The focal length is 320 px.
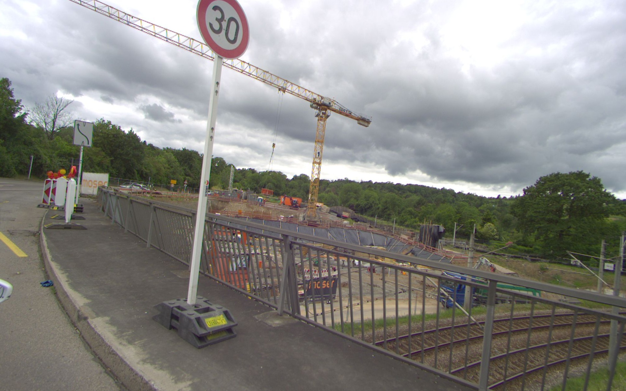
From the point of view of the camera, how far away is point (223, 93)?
10.2 feet

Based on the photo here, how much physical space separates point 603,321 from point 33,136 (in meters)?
65.6

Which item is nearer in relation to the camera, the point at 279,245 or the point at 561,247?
the point at 279,245

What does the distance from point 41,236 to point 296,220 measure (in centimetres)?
6401

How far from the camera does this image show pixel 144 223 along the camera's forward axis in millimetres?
7957

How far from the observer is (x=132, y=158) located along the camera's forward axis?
6055 centimetres

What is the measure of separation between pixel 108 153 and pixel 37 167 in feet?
71.7

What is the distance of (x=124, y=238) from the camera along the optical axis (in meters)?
7.49

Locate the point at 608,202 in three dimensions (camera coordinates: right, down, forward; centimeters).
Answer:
(6218, -41, 6798)

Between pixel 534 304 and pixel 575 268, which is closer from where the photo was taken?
pixel 534 304

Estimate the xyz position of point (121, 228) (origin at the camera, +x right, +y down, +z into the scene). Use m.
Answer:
(-5.38, 0.65, 8.97)

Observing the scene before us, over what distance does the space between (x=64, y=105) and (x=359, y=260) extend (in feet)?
169

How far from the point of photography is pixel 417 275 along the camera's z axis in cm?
4590

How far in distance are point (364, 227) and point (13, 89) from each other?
66919mm

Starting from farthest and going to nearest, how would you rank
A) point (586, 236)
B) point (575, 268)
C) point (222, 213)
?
point (586, 236) → point (575, 268) → point (222, 213)

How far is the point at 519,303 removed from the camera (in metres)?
28.6

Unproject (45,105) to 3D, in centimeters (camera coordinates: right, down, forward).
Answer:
(-4019, -1421, 4805)

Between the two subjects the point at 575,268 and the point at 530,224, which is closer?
the point at 575,268

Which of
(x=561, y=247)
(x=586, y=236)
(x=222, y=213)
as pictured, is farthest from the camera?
(x=561, y=247)

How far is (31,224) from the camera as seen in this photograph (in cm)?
881

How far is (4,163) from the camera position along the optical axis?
35.1 metres

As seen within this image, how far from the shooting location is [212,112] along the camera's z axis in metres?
3.15

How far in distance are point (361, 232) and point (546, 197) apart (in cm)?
4261
